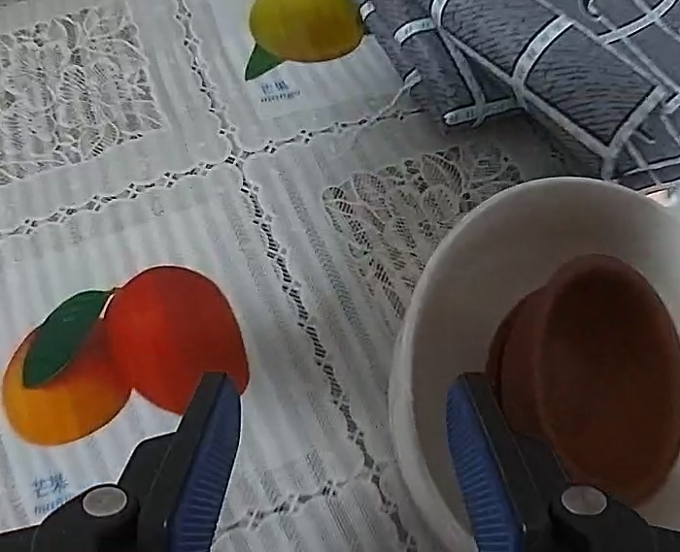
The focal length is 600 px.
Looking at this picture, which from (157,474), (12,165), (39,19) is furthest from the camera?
(39,19)

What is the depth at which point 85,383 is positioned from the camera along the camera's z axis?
180 millimetres

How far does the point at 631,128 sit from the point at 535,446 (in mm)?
123

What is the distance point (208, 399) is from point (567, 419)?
0.335ft

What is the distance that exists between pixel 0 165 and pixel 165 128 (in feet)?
0.226

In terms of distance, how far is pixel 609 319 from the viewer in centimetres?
16.5

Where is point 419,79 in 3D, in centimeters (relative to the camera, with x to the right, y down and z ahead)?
(3.3, -8.1, 23.6)

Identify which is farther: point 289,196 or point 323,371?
point 289,196

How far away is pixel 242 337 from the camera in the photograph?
19.4 centimetres

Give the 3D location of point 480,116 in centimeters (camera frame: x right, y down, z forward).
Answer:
(5.5, -6.2, 22.4)

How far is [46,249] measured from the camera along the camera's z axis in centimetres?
19.4

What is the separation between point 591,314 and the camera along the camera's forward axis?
0.537 ft

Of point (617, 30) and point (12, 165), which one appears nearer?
point (12, 165)

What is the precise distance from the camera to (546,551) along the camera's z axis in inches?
2.89

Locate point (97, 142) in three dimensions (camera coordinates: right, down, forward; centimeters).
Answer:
(-9.4, -5.1, 21.4)

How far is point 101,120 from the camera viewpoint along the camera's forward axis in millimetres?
218

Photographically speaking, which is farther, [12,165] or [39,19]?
[39,19]

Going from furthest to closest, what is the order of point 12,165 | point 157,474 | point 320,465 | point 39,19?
point 39,19 → point 12,165 → point 320,465 → point 157,474

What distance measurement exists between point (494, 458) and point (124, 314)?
0.458 feet

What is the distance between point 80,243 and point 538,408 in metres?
0.158

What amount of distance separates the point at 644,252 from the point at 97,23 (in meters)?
0.238

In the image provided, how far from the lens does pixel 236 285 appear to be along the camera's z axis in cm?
20.1

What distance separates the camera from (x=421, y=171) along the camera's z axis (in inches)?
8.92
